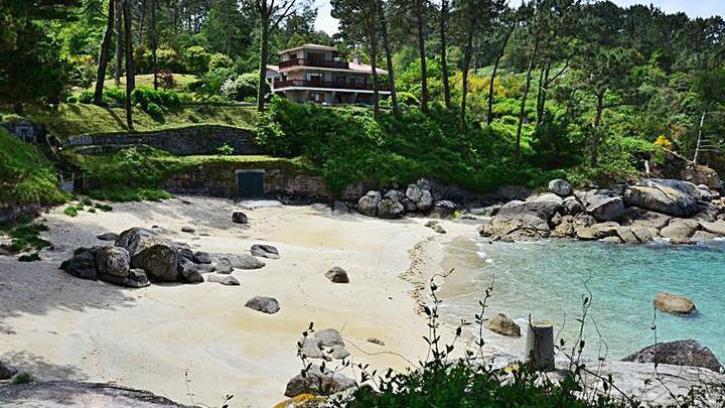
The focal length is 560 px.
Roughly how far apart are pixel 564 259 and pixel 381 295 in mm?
11827

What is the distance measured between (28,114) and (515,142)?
34502 mm

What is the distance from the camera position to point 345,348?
14731 millimetres

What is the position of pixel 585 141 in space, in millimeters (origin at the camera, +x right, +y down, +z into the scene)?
(17215, -4863, 44195)

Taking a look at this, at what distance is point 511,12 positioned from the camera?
46076 mm

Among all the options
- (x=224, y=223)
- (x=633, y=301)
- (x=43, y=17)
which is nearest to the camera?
(x=43, y=17)

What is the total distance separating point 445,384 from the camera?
4871 mm

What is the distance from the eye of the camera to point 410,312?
18501mm

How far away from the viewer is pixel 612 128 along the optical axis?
4985 centimetres

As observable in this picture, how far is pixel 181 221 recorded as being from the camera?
2737 centimetres

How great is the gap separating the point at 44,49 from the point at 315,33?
6403 cm

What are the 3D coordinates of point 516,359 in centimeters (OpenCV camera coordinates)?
(231, 233, 866)

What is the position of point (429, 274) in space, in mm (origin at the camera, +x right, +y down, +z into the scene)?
(2735, 2892, 23324)

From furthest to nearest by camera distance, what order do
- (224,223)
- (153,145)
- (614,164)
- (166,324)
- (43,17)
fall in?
1. (614,164)
2. (153,145)
3. (224,223)
4. (43,17)
5. (166,324)

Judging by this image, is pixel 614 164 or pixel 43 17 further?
pixel 614 164

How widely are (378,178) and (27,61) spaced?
24844 mm

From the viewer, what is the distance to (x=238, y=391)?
1140 centimetres

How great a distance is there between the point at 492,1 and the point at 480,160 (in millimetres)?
12105

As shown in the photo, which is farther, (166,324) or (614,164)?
(614,164)

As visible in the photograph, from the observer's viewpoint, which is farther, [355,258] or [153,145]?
[153,145]

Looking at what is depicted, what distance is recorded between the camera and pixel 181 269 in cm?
1834

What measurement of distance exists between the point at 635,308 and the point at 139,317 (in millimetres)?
16840

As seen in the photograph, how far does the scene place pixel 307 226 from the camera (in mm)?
30103
